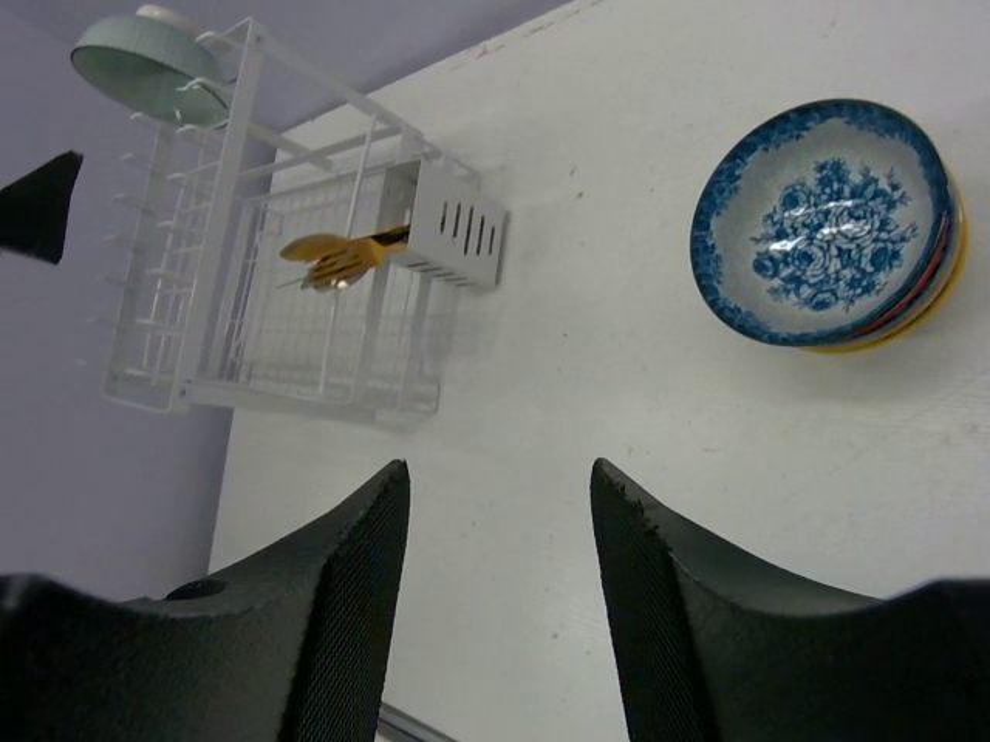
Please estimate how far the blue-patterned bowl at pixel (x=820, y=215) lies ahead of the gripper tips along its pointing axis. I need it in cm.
19.5 cm

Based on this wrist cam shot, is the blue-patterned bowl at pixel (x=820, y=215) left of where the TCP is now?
no

